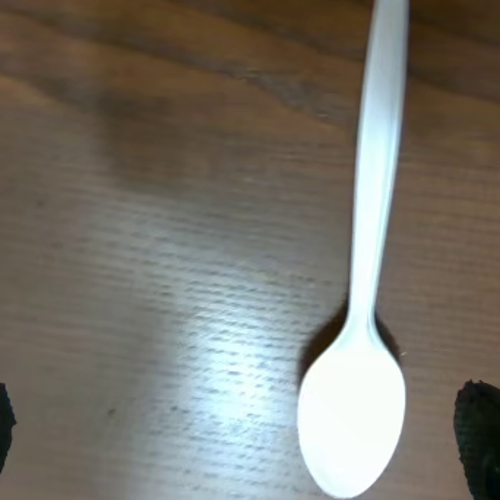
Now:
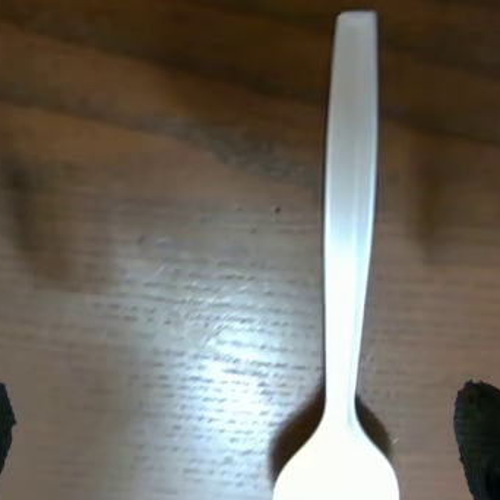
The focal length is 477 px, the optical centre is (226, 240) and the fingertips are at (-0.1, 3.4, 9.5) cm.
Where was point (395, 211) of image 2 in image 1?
[411, 151]
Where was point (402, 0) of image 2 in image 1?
out of view
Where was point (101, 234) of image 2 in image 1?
[178, 158]
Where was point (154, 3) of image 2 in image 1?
out of view
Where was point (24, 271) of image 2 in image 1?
[113, 186]
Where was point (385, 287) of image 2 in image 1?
[401, 216]
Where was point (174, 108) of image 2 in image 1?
[249, 59]
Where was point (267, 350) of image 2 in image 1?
[302, 265]
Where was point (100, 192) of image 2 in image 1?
[182, 123]
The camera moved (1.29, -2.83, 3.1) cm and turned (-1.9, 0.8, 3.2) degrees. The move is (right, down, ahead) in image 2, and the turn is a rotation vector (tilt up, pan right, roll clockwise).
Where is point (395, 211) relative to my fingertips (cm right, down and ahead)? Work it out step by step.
In image 1: (411, 151)
Lens distortion: small
Without the rotation = (411, 151) rotated by (1.9, -0.8, -3.2) degrees = (399, 125)
Parallax in y = 125 - 211 = -86 px
Pixels from centre = 125 - 240 = -115 px
Depth = (focal length × move down - pixels from centre × move ahead) / parallax = (477 × (-2.83) - (-115) × 3.1) / (-86) = (-1349.91 - (-356.5)) / (-86) = -993.41 / (-86) = 11.6 cm
Right of the camera = (x - centre x) × depth / focal length = (395 - 226) × 11.6 / 477 = 4.1 cm
Down from the camera = (y - centre y) × depth / focal length = (211 - 240) × 11.6 / 477 = -0.7 cm
From the fingertips = (right, down, depth) - fingertips = (4.1, -0.7, 11.6) - (-0.1, 3.4, 9.5) = (4.2, -4.1, 2.1) cm
Between the fingers? no
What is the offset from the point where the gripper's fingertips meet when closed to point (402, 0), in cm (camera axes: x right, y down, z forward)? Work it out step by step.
In image 1: out of view, so can't triangulate
Depth by eye ≈ 9.9 cm
Right of the camera = (x - centre x) × depth / focal length = (402 - 226) × 9.9 / 477 = 3.7 cm
Down from the camera = (y - centre y) × depth / focal length = (0 - 240) × 9.9 / 477 = -5.0 cm
From the fingertips = (right, down, depth) - fingertips = (3.7, -5.0, 9.9) - (-0.1, 3.4, 9.5) = (3.8, -8.4, 0.4) cm
Between the fingers? no
